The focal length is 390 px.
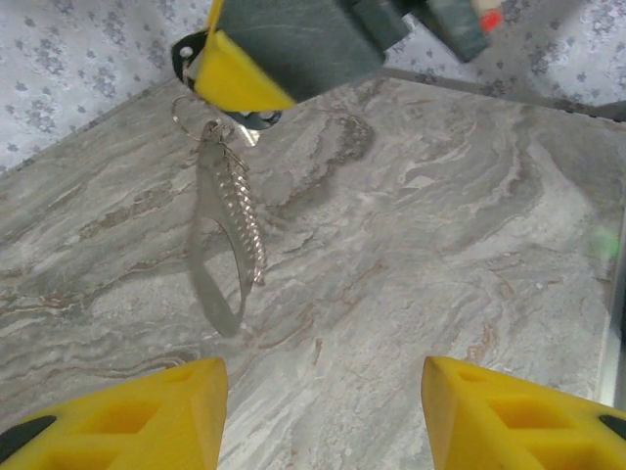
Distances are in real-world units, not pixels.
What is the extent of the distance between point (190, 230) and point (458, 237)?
286 mm

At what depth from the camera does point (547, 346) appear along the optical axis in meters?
0.30

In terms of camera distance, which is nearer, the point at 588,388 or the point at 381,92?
the point at 588,388

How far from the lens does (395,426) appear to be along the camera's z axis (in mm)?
273

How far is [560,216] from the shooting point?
1.295 feet

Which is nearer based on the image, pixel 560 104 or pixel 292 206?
pixel 292 206

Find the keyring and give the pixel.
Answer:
(220, 246)

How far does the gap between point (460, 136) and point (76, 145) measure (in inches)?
21.69

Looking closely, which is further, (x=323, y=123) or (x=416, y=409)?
(x=323, y=123)

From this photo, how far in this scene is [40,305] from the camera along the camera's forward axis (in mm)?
372

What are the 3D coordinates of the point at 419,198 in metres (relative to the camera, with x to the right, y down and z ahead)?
(0.114, -0.042, 0.430)

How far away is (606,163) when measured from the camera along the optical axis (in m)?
0.45

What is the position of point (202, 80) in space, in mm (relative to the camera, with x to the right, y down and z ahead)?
(-41, -55, 136)

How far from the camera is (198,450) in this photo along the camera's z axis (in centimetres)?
7.5

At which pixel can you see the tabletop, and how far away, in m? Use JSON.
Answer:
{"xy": [440, 246], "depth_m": 0.381}

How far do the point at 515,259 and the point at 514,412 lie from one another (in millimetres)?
328

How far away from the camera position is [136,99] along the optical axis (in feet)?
2.20

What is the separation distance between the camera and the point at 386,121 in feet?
1.78

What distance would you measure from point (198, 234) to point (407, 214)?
22.9cm
